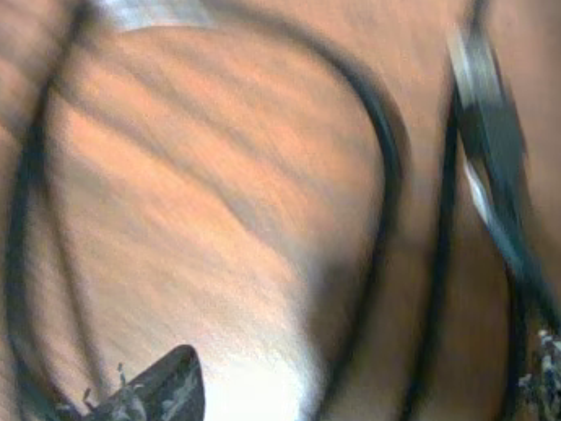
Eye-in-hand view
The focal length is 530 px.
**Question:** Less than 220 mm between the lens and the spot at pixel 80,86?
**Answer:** yep

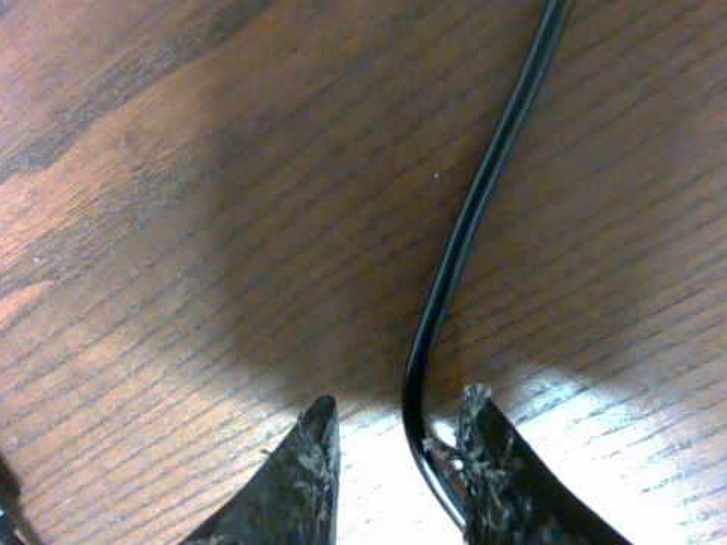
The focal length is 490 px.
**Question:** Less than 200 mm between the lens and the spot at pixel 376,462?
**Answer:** yep

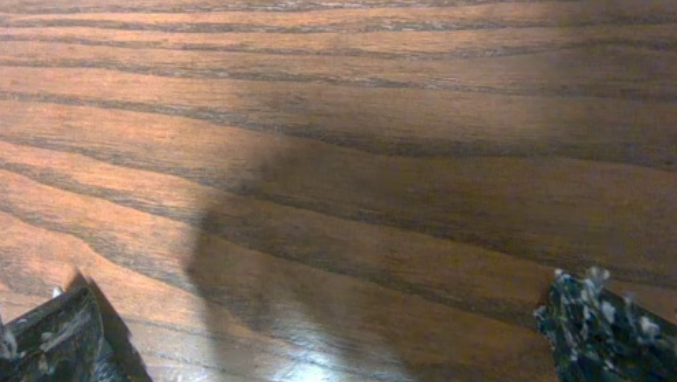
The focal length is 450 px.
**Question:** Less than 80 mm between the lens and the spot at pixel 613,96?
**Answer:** nope

